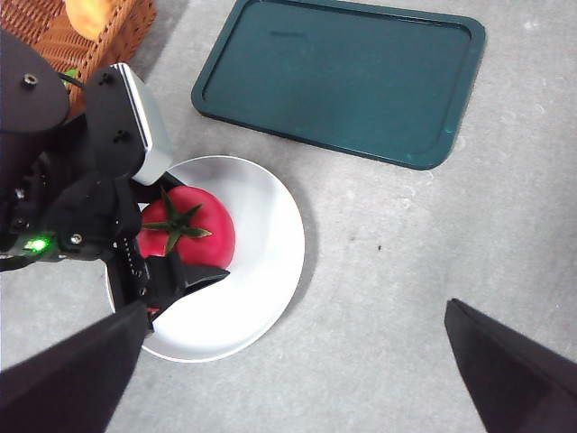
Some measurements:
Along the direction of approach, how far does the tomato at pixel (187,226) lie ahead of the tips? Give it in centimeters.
16 centimeters

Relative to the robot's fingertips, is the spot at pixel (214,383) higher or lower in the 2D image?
lower

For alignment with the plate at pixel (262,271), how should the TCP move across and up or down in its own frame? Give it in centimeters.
left by 3 centimeters; down by 10 centimeters

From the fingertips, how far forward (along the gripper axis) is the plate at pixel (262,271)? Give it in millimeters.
212 millimeters

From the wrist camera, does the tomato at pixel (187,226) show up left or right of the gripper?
left

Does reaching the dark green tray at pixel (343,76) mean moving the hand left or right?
right

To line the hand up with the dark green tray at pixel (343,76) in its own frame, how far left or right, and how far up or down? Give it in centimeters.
right by 5 centimeters; up by 5 centimeters

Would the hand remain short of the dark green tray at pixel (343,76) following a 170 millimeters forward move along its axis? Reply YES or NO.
YES

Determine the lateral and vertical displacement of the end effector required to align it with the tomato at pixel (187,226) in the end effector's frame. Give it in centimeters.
left by 8 centimeters; down by 4 centimeters

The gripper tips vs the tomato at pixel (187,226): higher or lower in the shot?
lower

